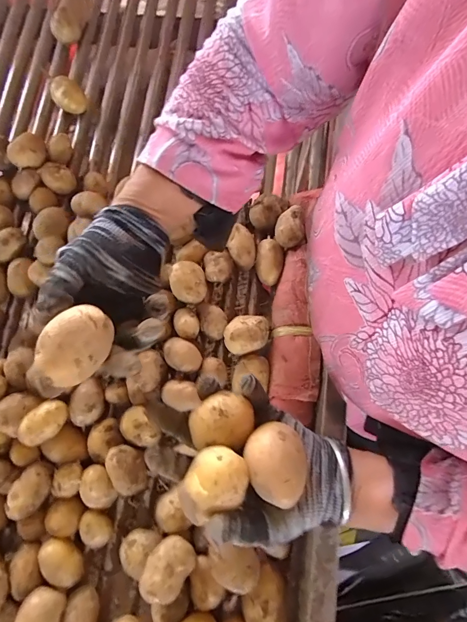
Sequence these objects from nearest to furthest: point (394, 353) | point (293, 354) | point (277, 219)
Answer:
point (394, 353)
point (293, 354)
point (277, 219)

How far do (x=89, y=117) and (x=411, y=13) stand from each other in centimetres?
48.1

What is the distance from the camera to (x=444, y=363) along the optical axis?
0.634 ft

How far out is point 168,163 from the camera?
295mm

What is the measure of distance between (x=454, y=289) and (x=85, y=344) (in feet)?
0.741

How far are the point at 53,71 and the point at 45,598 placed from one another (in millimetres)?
715

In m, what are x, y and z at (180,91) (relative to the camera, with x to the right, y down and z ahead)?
(-0.043, -0.180, 0.299)

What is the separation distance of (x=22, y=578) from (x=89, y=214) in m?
0.408

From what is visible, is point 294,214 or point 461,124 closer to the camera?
point 461,124

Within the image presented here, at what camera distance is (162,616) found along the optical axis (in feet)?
1.116

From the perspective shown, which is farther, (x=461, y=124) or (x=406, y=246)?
(x=406, y=246)

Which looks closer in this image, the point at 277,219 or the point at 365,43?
the point at 365,43

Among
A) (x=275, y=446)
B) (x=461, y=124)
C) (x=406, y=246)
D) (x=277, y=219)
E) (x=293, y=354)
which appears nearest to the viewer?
(x=461, y=124)

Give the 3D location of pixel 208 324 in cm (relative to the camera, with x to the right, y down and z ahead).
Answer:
(-2.9, 1.7, 41.8)

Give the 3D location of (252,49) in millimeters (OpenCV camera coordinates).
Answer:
(14, -199, 279)

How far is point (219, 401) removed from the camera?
267 mm

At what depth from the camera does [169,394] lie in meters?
0.386

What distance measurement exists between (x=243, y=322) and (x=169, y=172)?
179 mm

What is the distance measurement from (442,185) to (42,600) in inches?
18.80

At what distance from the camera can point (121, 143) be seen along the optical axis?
52.5 cm

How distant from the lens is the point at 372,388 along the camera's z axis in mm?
256

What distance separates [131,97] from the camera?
0.543 meters

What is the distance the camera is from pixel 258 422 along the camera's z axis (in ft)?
0.930
